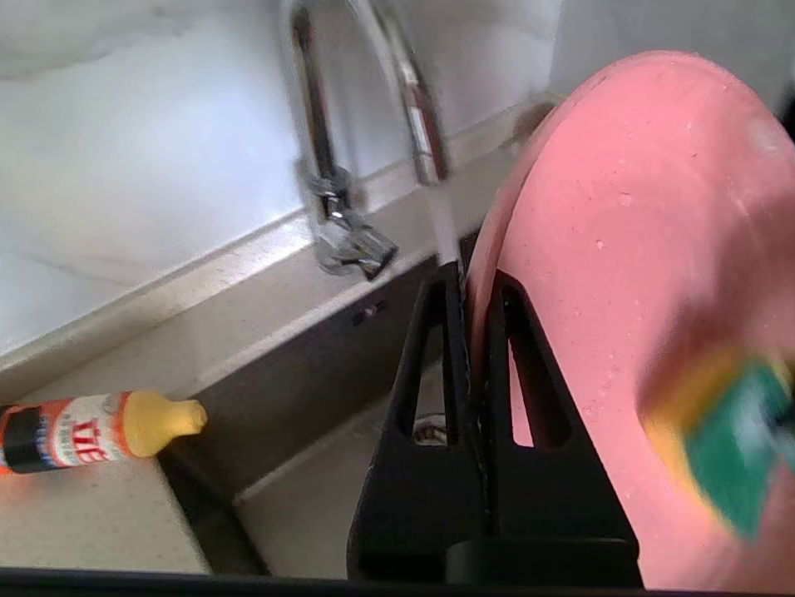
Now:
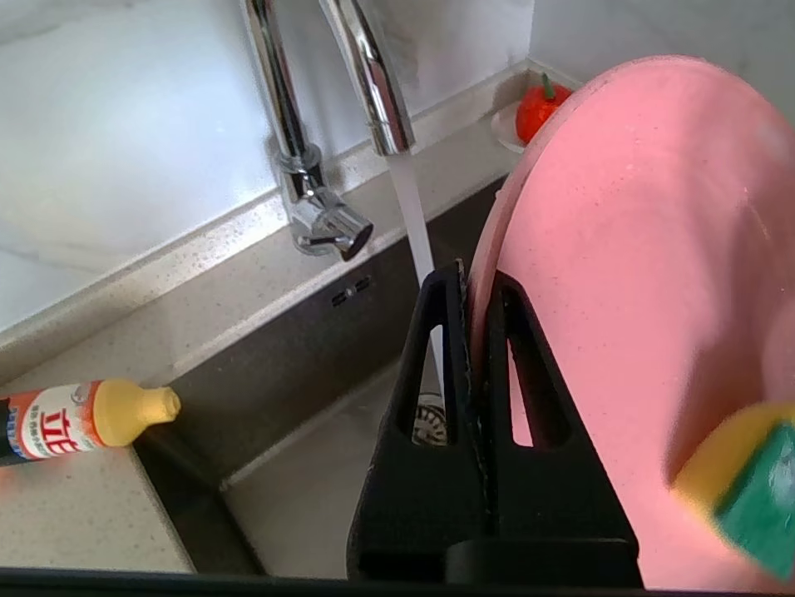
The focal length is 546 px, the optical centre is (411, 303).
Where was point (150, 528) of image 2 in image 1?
[172, 538]
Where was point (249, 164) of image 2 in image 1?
[276, 185]
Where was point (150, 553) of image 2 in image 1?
[172, 563]
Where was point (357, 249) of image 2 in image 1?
[379, 270]
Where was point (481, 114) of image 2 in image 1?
[501, 142]
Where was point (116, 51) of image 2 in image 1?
[162, 75]
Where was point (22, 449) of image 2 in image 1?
[52, 456]
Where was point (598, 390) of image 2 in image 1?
[635, 412]
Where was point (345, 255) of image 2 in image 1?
[369, 275]
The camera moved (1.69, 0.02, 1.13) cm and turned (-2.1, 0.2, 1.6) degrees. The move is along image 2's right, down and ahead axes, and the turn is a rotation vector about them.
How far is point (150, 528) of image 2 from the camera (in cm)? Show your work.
Match in image 1: (172, 538)
Lens distortion: small
Corrected for the turn = (172, 538) rotated by (2.1, -0.2, -1.6) degrees = (180, 521)
Parallax in x = 180 − 150 = 30 px
Pixels from centre = 180 − 411 = -231 px
Depth = (focal length × move right − pixels from centre × move ahead) ÷ parallax = (546 × 1.69 − (-231) × 1.13) ÷ 30 = (922.74 − (-261.03)) ÷ 30 = 1183.77 ÷ 30 = 39.5 cm
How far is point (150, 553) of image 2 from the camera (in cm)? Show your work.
Match in image 1: (172, 563)
Lens distortion: small
Corrected for the turn = (172, 563) rotated by (2.1, -0.2, -1.6) degrees = (181, 546)
Parallax in x = 181 − 150 = 31 px
Pixels from centre = 181 − 411 = -230 px
Depth = (focal length × move right − pixels from centre × move ahead) ÷ parallax = (546 × 1.69 − (-230) × 1.13) ÷ 31 = (922.74 − (-259.9)) ÷ 31 = 1182.64 ÷ 31 = 38.1 cm
